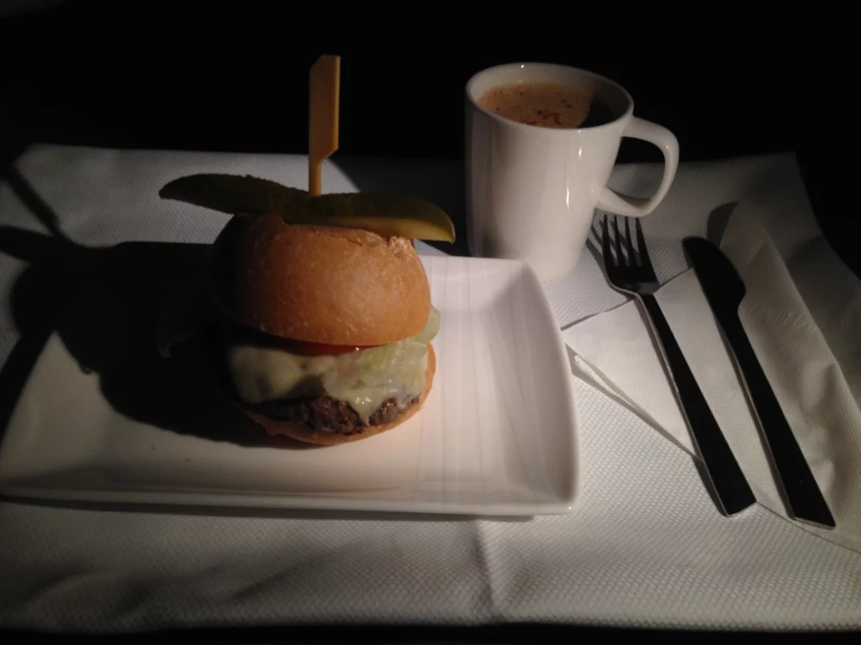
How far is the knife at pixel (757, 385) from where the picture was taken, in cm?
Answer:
approx. 34 centimetres
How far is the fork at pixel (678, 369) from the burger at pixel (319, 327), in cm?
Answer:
approx. 16 centimetres
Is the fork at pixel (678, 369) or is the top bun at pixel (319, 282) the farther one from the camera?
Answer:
the fork
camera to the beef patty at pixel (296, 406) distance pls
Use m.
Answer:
approx. 0.29 metres
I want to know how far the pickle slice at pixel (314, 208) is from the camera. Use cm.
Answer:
approx. 28 centimetres
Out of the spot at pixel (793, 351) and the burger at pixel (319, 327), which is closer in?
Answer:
the burger at pixel (319, 327)
